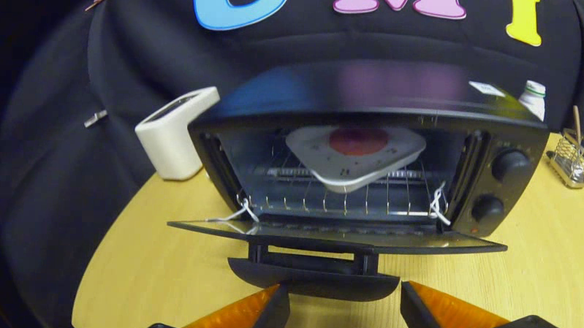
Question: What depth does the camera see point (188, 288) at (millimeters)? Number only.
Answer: 260

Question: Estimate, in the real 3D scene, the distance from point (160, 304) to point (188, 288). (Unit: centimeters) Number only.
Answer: 6.1

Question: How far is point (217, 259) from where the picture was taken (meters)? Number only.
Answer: 0.295

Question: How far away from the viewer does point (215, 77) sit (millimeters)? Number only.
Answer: 690

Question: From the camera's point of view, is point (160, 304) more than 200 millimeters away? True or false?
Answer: True

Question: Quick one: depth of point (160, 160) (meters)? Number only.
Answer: 0.491

